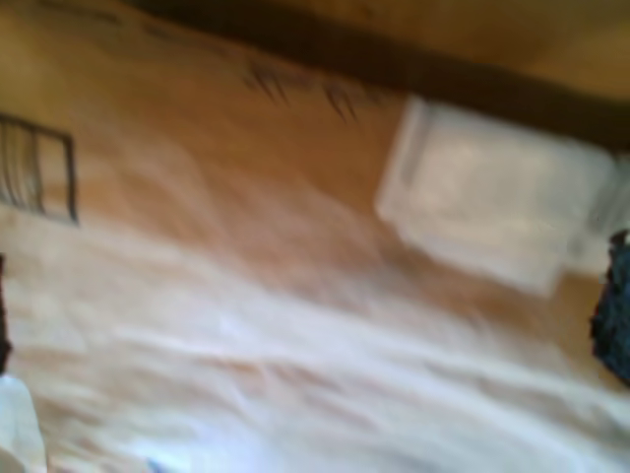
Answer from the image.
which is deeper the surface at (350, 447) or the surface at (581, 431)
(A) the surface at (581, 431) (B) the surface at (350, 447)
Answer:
B
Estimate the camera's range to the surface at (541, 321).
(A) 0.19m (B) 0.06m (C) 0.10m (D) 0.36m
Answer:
A
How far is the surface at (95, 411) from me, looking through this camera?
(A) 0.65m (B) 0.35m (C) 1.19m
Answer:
B
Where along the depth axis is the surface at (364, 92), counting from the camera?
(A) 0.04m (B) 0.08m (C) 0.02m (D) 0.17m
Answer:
D
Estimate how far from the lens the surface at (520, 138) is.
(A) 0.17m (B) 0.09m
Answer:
A
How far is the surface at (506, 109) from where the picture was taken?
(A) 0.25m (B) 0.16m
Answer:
A
